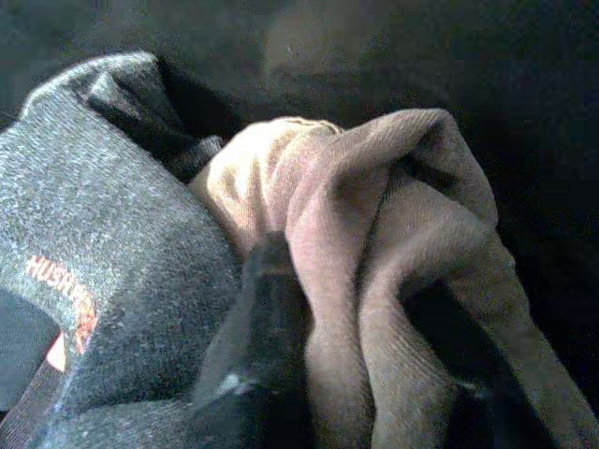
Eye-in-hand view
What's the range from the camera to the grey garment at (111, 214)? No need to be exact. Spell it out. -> Eleven centimetres
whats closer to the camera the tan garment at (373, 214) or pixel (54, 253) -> The tan garment at (373, 214)
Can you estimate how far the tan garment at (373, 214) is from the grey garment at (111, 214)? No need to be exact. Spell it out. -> Eight centimetres
